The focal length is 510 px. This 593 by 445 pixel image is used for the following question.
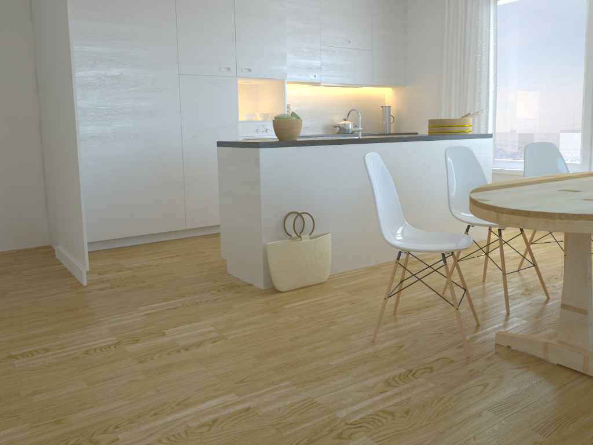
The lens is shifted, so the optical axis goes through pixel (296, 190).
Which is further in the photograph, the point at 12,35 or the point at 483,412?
the point at 12,35

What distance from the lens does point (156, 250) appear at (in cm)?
447

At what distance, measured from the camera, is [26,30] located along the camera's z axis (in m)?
4.53

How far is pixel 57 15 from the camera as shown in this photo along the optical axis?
3.54 metres

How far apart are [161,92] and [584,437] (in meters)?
4.04

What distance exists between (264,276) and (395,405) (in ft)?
5.04

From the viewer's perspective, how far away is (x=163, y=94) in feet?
15.3

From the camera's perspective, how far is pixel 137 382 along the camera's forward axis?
212 cm

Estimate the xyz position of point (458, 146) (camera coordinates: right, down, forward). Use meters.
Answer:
(1.02, -0.28, 3.22)

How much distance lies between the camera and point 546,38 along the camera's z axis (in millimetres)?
5207

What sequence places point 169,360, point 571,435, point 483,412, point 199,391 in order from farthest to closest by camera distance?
point 169,360
point 199,391
point 483,412
point 571,435

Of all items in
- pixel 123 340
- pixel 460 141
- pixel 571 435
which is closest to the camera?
pixel 571 435

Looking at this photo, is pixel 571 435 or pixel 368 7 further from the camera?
pixel 368 7

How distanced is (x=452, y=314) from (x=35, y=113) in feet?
12.9

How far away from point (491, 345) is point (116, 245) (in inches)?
133

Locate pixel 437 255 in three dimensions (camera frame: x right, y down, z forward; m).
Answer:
(1.13, 0.52, 4.10)

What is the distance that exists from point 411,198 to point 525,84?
240cm

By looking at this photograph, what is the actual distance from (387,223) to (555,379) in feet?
3.20

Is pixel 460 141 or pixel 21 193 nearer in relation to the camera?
pixel 460 141

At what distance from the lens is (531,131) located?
17.8 ft

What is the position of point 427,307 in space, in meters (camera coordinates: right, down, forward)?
(0.74, 0.67, 2.91)

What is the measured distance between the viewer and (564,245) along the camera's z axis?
324 cm

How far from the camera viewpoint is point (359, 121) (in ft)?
12.2
